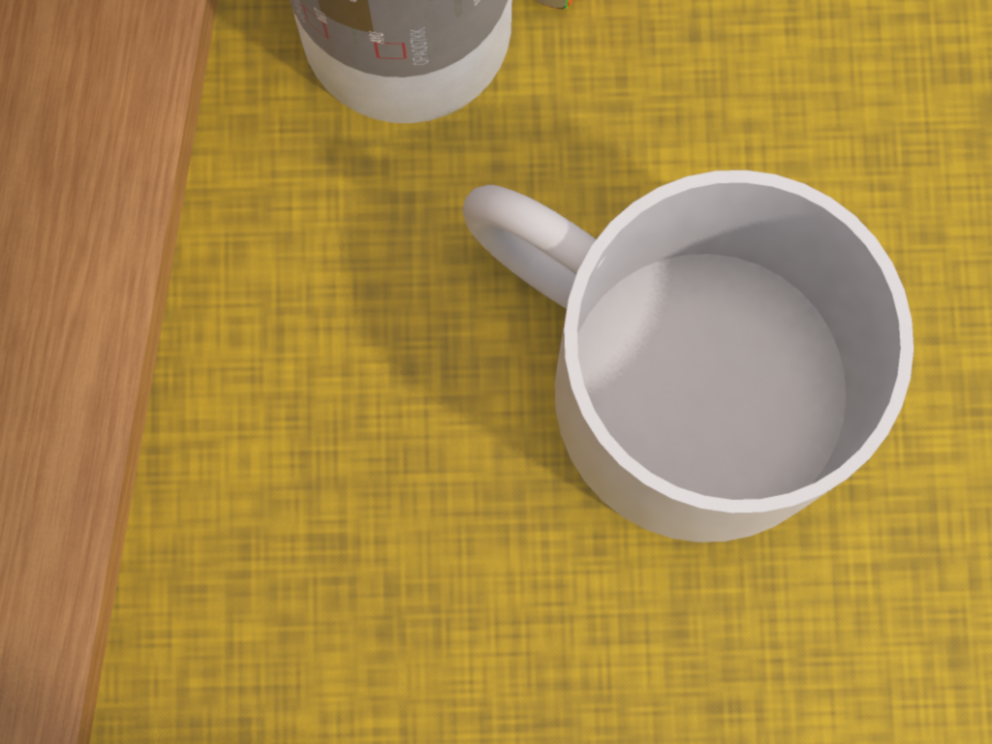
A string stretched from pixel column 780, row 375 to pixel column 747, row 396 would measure 1.1 cm.
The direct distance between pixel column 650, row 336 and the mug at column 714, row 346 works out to 1.8 cm.
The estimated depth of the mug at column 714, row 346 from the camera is 53.1 cm.
